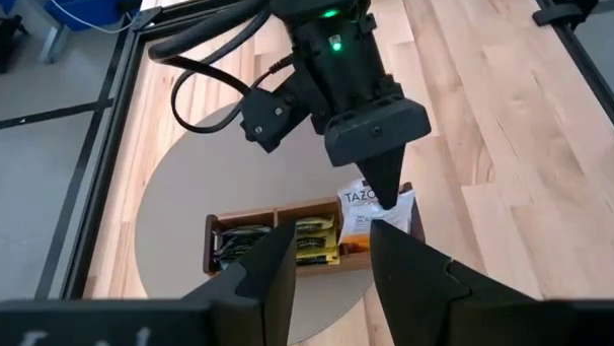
Input: For the spot at pixel (2, 72) and the spot at pixel (83, 296), whose distance to the camera is larger?
Output: spot at pixel (2, 72)
Input: dist the spot at pixel (531, 278) to the long brown wooden tray at pixel (272, 212), in inches? Round it. Just the number.
Output: 12
Input: What's the camera depth reading for the long brown wooden tray at pixel (272, 212), in inches? Round it. Just the number.
Output: 15
Input: Find the depth of the spot at pixel (27, 136). [inches] Round it. Just the number.
Output: 79
